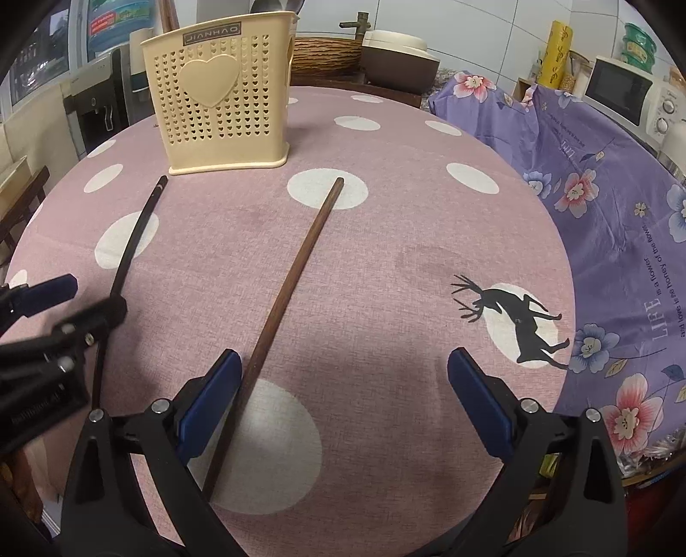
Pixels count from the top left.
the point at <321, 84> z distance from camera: 630 mm.
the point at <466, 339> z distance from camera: 140 mm.
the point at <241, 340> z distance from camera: 127 mm.
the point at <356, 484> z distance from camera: 88 mm.
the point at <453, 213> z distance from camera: 221 mm.
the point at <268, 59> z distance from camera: 152 mm.
